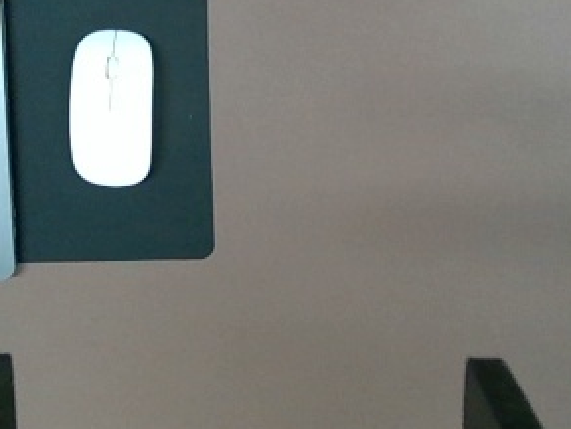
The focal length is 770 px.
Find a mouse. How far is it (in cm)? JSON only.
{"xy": [111, 74], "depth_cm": 54.5}
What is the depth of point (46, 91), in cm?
55.8
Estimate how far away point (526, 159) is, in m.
0.570
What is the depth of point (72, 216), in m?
0.567
